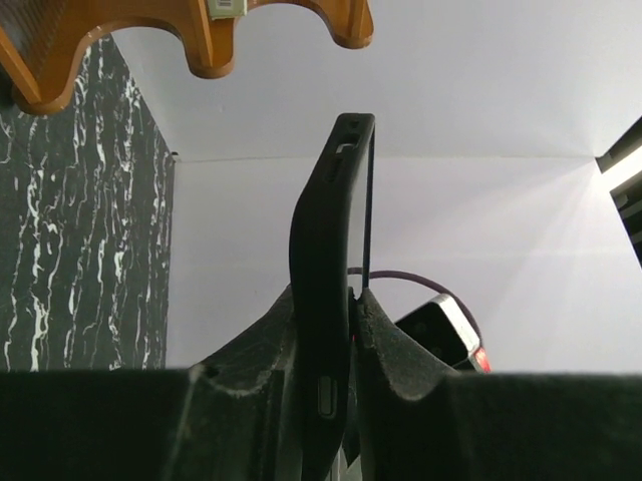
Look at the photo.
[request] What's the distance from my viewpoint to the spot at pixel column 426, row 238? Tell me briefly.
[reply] From the lens, the spot at pixel column 426, row 238 is about 0.886 m away.
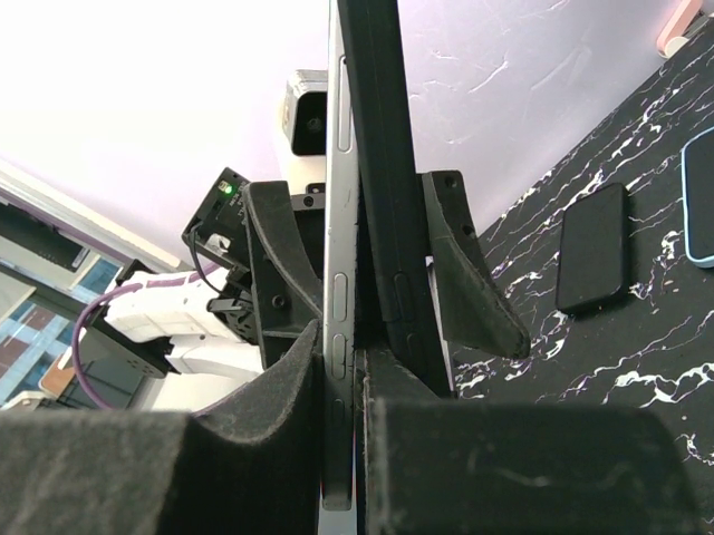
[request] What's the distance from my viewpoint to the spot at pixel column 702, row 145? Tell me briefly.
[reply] From the lens, the spot at pixel column 702, row 145 is about 0.440 m away.
